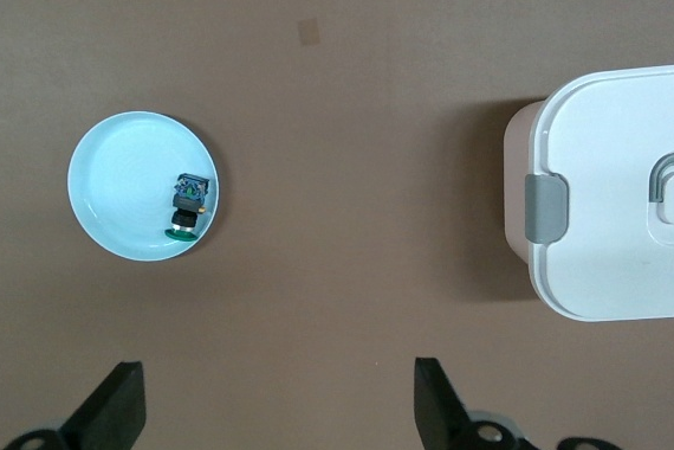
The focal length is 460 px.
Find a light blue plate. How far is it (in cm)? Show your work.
Pixel: (127, 162)
Edges: (69, 186), (218, 186)
Size in the image = 218 - 69 = 149 px
Real size ~ 18.4 cm
Distance = focal length * real size / size in the image = 460 * 18.4 / 149 = 56.8 cm
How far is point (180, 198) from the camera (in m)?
0.547
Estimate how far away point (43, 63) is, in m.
0.554
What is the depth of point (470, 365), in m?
0.612
